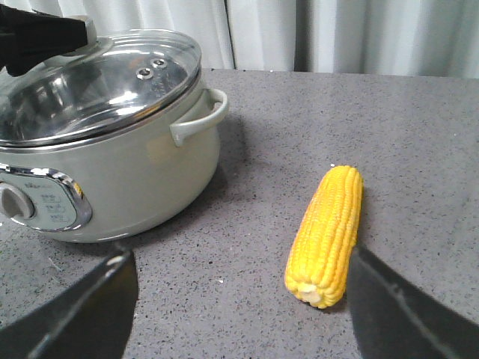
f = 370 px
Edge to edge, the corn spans 4.9 cm.
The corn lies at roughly 30.4 cm from the camera.
